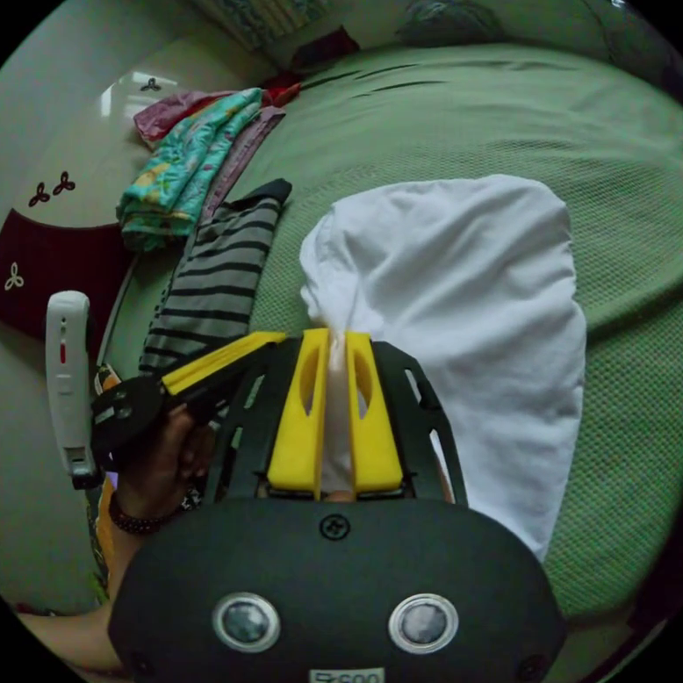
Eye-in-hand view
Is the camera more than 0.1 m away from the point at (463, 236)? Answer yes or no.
yes
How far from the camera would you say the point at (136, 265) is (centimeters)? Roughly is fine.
72 cm
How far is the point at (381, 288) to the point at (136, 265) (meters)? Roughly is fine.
0.97 m
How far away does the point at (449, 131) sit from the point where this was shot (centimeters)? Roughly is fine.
31 cm
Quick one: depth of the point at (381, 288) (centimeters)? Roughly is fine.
26 cm
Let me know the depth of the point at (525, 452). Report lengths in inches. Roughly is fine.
7 in
